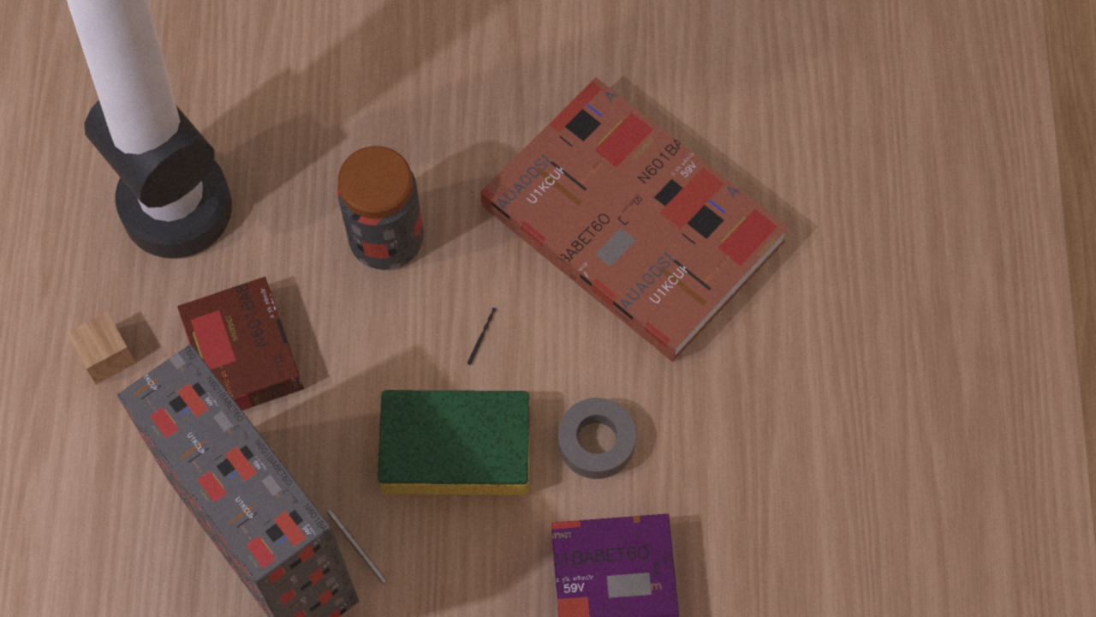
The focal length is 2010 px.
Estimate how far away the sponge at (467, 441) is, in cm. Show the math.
Physical span ≈ 11.4 cm
Edges: (379, 441), (528, 442)
Span in pixels = √((528 − 379)² + (442 − 441)²) = 149 px
Distance from the camera = focal length × physical span ÷ span in pixels = 2010 × 11.4 ÷ 149 = 153.8 cm
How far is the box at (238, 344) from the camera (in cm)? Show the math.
Physical span ≈ 9.6 cm
Edges: (221, 291), (259, 404)
Span in pixels = √((259 − 221)² + (404 − 291)²) = 119 px
Distance from the camera = focal length × physical span ÷ span in pixels = 2010 × 9.6 ÷ 119 = 162.2 cm
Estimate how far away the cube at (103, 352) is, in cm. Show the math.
Physical span ≈ 4.6 cm
Edges: (87, 322), (115, 373)
Span in pixels = √((115 − 87)² + (373 − 322)²) = 58 px
Distance from the camera = focal length × physical span ÷ span in pixels = 2010 × 4.6 ÷ 58 = 159.4 cm
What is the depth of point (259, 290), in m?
1.591
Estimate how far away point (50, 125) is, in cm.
168.3
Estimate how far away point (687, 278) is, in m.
1.595
